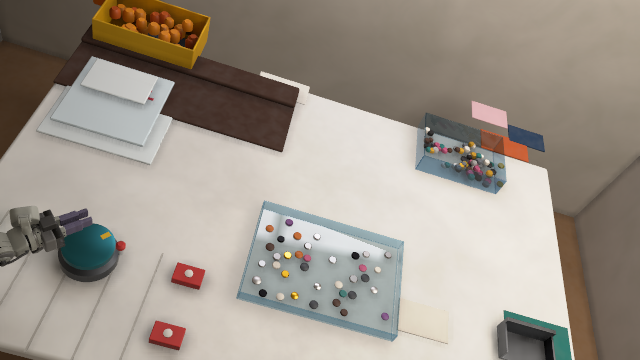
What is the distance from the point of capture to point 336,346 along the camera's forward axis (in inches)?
70.58

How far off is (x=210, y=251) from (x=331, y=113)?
0.86m

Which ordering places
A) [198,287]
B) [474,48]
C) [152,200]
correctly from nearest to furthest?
[198,287]
[152,200]
[474,48]

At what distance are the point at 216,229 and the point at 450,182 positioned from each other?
998mm

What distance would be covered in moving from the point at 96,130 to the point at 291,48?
46.93 inches

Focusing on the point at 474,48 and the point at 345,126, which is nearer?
the point at 345,126

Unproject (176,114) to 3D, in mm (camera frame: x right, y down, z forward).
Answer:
(-541, -247, 2184)

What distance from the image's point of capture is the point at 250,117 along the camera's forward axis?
2.28m

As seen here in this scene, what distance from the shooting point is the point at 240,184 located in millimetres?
2078

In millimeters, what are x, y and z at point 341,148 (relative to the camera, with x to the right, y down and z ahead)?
(86, -127, 2326)

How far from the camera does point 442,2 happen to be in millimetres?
2593

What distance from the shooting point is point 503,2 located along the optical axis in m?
2.55

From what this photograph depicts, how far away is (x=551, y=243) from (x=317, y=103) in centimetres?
111.0

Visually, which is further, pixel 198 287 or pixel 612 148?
pixel 612 148

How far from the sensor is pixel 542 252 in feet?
7.46

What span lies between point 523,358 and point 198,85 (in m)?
1.56

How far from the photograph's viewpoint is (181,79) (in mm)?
2304

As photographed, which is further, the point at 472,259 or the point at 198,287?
the point at 472,259

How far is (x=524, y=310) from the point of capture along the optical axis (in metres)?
2.08

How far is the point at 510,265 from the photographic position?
218.8 cm

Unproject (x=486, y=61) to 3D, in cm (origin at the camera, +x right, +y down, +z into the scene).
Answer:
(80.2, -57.1, 278.8)

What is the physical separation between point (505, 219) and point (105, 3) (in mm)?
1809

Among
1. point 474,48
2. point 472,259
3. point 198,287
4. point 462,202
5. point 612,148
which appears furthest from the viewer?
point 612,148
